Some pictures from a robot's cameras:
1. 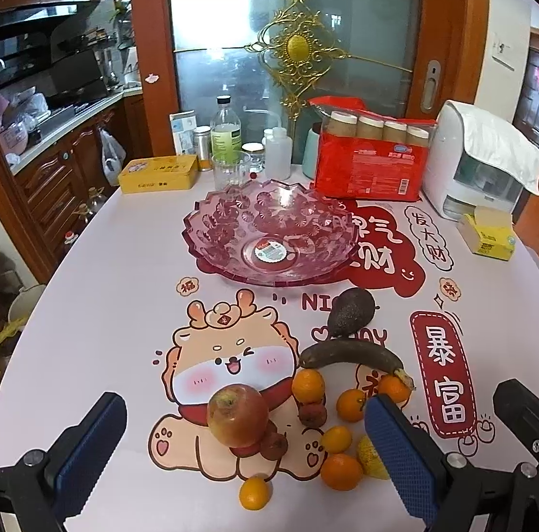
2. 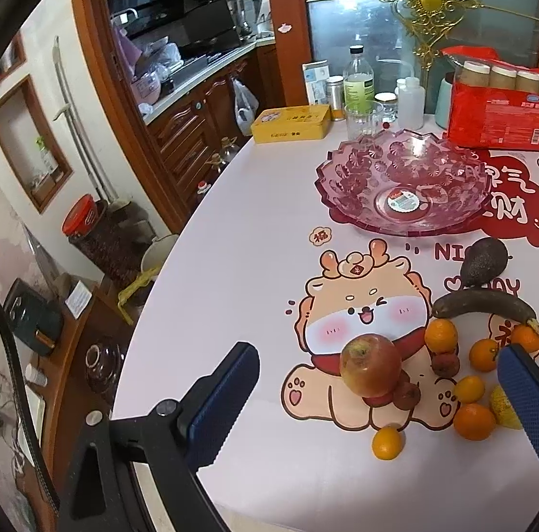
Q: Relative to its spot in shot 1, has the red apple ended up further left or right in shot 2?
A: Right
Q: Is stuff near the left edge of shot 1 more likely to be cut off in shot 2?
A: No
